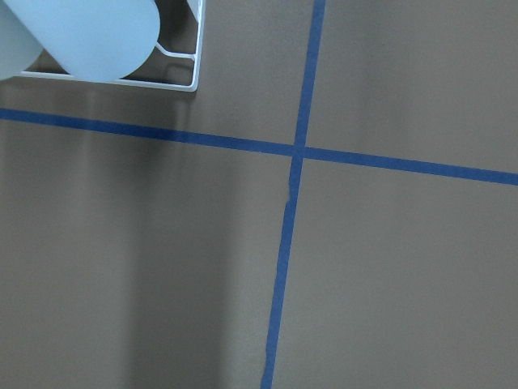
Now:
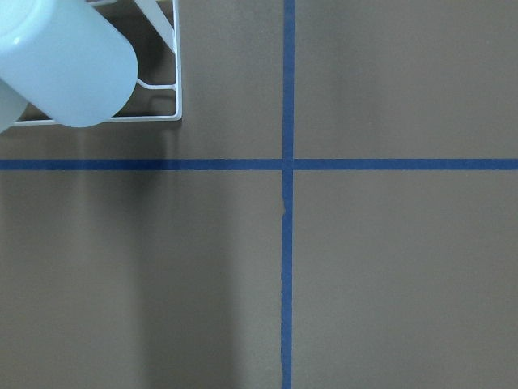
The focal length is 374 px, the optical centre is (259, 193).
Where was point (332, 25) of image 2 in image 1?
[362, 14]
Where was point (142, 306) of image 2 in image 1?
[132, 276]
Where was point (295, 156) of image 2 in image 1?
[307, 144]
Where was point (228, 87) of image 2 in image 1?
[248, 65]
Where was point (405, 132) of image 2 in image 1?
[422, 134]
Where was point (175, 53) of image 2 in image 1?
[198, 23]
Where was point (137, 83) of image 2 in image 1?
[156, 48]
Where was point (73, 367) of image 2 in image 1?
[54, 329]
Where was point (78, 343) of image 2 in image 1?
[62, 305]
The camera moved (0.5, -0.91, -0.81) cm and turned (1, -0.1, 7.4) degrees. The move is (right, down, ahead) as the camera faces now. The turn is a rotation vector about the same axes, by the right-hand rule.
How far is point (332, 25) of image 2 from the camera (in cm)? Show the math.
Match in image 1: (362, 14)
Lens distortion: small
Corrected for the turn = (362, 14) rotated by (-1, 0.1, -7.4) degrees = (339, 10)
Parallax in y = 10 - 25 = -15 px
Pixels from centre = 10 - 193 = -183 px
Depth = (focal length × move down - pixels from centre × move ahead) / parallax = (374 × (-0.91) - (-183) × (-0.81)) / (-15) = (-340.34 - 148.23) / (-15) = -488.57 / (-15) = 32.6 cm
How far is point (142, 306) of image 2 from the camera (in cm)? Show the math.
Match in image 1: (132, 276)
Lens distortion: small
Corrected for the turn = (132, 276) rotated by (-1, 0.1, -7.4) degrees = (144, 299)
Parallax in y = 299 - 306 = -7 px, too small to triangulate
Depth ≈ 34.2 cm
